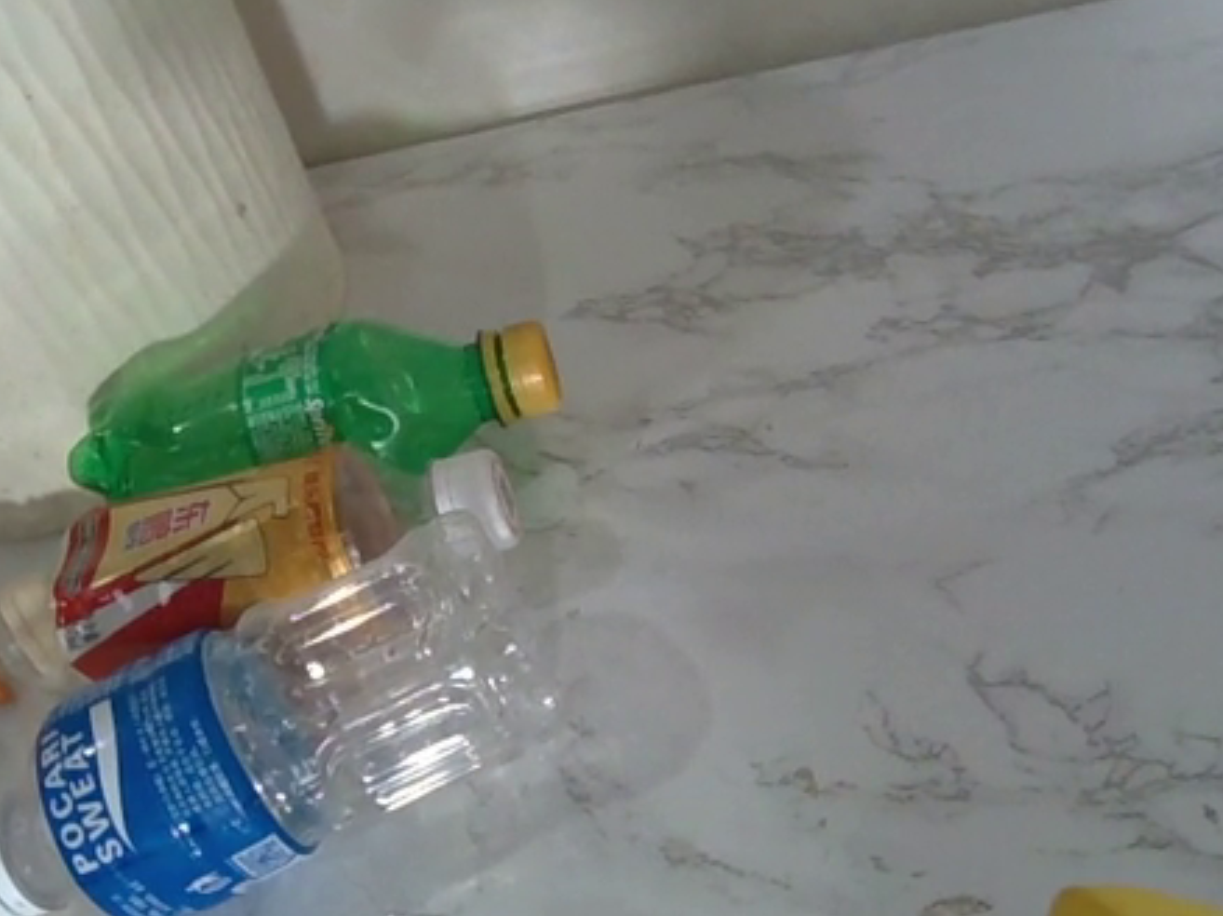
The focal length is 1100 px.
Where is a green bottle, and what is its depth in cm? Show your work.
Position in the image: (383, 389)
Edges: (91, 422), (556, 382)
Apparent size = √((556 - 91)² + (422 - 382)²) = 467 px
Real size ≈ 15.4 cm
Distance = focal length × real size / apparent size = 1100 × 15.4 / 467 = 36.3 cm
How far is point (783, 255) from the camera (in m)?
0.398
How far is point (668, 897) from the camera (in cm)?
24.6
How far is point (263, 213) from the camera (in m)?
0.422
